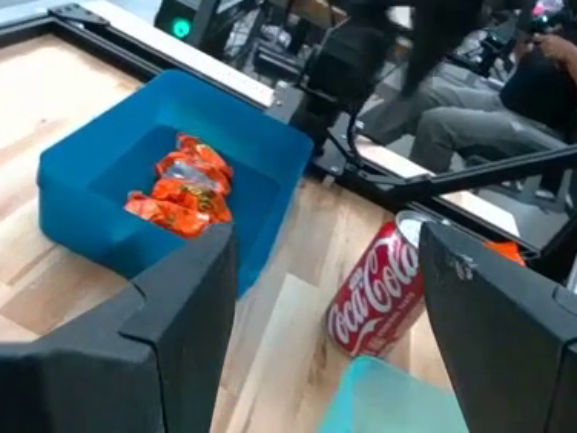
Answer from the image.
Is the gripper's left side, from the camera's view, the side facing the bright red-orange packet near (174, 189)?
A. no B. yes
Answer: B
Drag the blue tray near (98, 163) horizontally toward the nearest side edge of the frame. Which of its sides is at the front, left or right?
A. right B. left
Answer: B
